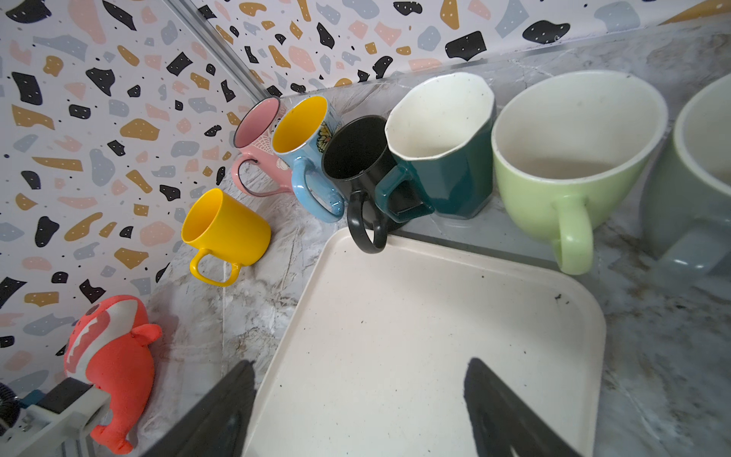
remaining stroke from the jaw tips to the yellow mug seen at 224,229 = 0.25m
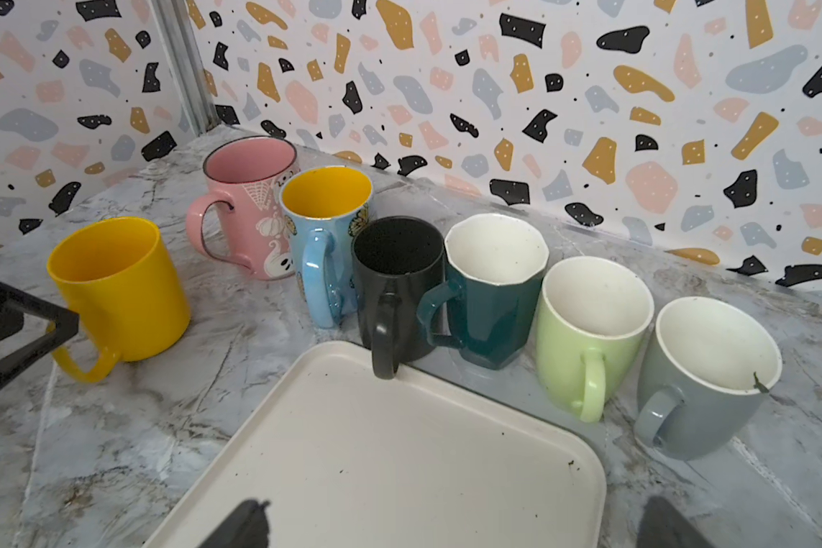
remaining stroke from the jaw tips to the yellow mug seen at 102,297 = 0.27m
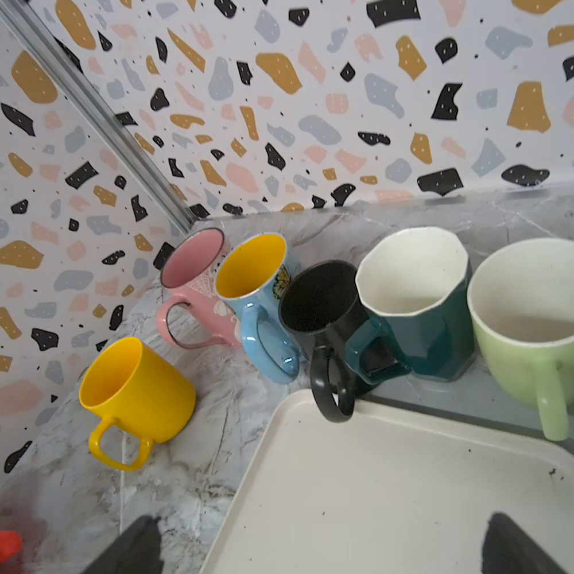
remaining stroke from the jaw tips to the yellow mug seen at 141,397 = 0.26m
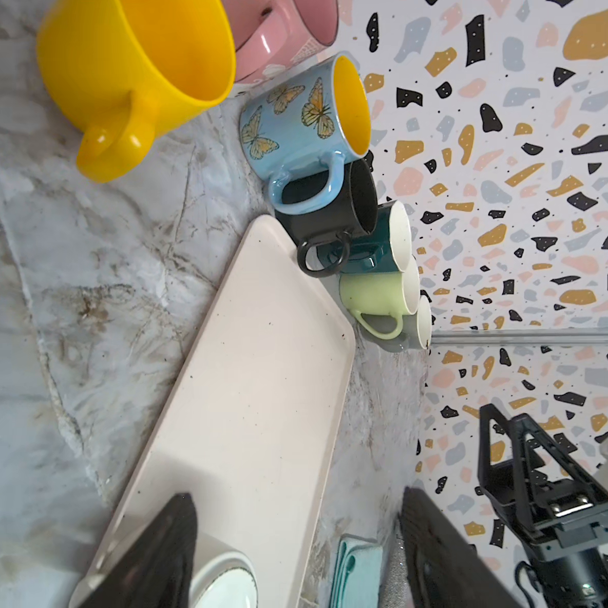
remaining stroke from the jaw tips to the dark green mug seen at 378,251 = 0.34m
